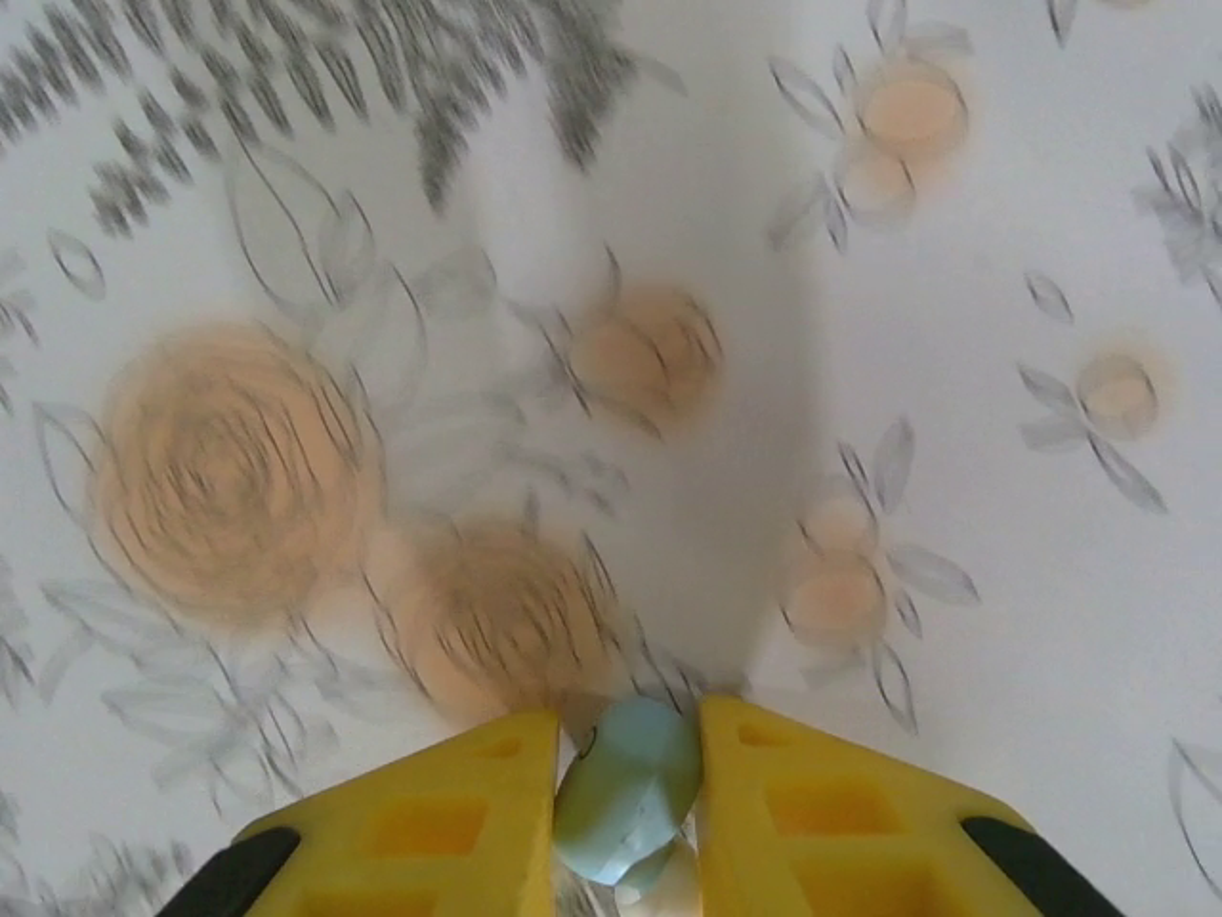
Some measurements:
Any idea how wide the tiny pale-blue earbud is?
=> approx. 1.4 centimetres
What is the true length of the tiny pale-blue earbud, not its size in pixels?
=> approx. 2.1 centimetres
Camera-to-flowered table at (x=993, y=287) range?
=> approx. 9.1 centimetres
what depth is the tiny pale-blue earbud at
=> approx. 8.3 centimetres
